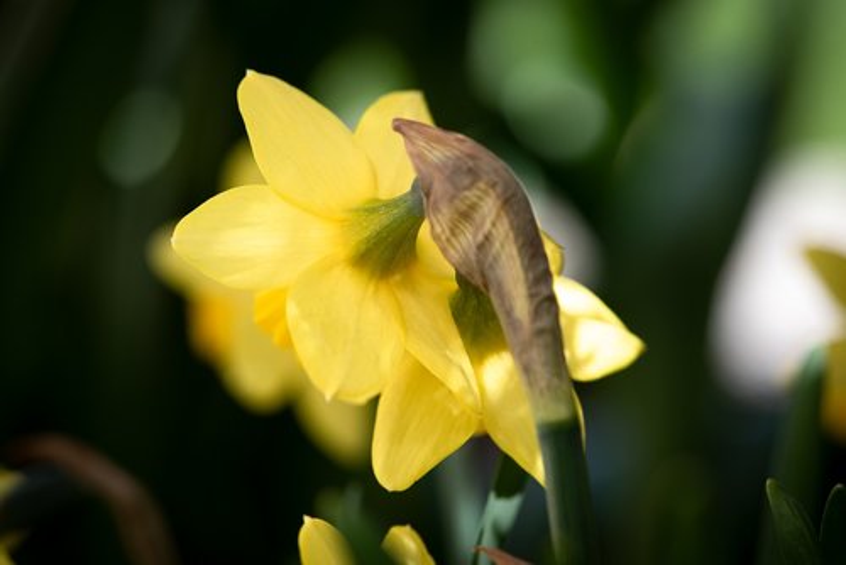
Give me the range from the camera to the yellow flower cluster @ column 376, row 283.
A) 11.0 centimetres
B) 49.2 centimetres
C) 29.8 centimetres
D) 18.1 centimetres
C)
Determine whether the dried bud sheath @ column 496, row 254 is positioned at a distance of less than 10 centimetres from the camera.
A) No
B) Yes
A)
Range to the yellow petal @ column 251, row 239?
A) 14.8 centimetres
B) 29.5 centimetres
B)
